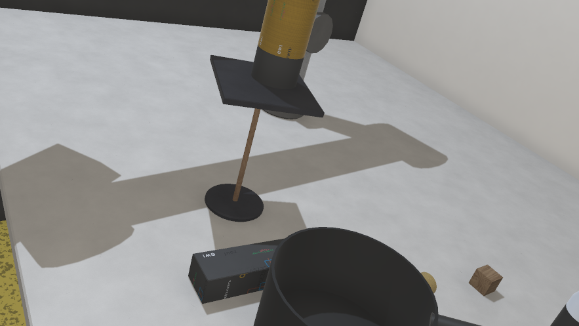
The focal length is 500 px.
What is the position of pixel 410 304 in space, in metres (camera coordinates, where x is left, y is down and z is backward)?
(-0.131, 0.152, -0.538)

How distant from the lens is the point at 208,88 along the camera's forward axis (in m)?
1.055

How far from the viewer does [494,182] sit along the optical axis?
101.9 centimetres

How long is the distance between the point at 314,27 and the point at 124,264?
0.572m

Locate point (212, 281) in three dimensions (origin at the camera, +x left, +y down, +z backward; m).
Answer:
(0.082, 0.126, -0.530)

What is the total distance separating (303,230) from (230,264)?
0.298 feet

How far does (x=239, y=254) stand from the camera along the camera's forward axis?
574 millimetres

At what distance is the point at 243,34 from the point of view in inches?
57.87

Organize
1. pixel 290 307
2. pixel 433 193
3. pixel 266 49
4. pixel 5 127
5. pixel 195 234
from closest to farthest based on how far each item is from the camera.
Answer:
pixel 290 307 < pixel 266 49 < pixel 195 234 < pixel 5 127 < pixel 433 193

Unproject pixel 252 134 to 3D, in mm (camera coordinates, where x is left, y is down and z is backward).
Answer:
(49, -38, -660)

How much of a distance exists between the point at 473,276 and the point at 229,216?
348 mm

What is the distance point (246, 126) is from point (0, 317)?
770 millimetres

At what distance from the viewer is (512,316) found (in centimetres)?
66.2

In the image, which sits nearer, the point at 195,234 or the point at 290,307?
the point at 290,307

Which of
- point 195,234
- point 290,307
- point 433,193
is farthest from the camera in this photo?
point 433,193

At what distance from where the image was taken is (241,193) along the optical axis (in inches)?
28.81

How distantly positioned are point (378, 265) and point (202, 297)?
0.199m

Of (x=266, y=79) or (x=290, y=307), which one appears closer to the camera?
(x=290, y=307)

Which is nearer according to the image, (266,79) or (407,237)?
(266,79)

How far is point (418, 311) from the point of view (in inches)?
20.59

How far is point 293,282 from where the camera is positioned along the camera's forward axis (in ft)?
1.911

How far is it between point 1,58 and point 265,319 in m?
0.765

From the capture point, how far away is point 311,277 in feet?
1.939
